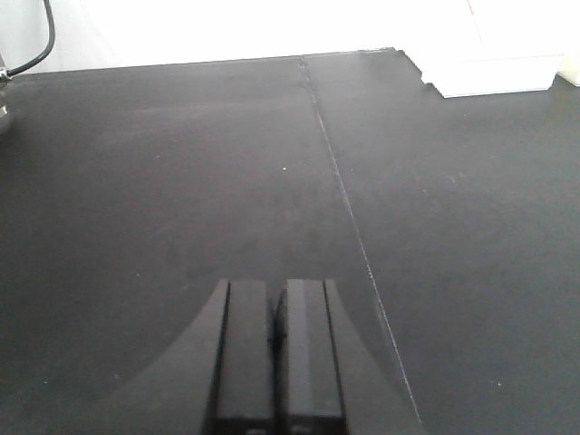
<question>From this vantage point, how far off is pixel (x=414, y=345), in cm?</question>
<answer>Somewhere near 27.7 centimetres.</answer>
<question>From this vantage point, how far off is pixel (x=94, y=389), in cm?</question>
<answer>Somewhere near 26.4 centimetres.</answer>
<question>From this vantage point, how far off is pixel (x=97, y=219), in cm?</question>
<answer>Somewhere near 40.2 centimetres.</answer>
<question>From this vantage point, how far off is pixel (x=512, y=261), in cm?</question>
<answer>Somewhere near 33.4 centimetres.</answer>
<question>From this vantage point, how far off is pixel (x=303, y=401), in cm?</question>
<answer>Somewhere near 7.4 centimetres.</answer>
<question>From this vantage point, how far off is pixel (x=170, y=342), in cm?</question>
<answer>Somewhere near 29.0 centimetres.</answer>
